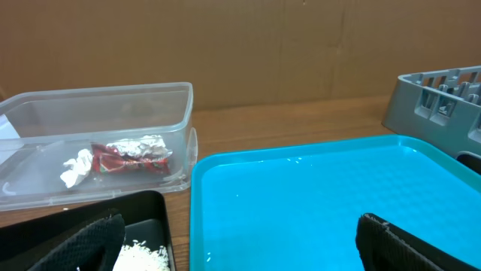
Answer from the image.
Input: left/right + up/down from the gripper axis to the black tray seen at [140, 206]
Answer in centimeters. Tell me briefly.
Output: Move 12.4 centimetres left and 13.9 centimetres down.
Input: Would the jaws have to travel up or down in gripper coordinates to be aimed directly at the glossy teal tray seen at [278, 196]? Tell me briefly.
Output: It's down.
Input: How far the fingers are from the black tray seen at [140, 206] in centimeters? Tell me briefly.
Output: Around 24.6 centimetres, I'd say.
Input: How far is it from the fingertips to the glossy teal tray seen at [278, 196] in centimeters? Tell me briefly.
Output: Something like 25.9 centimetres.
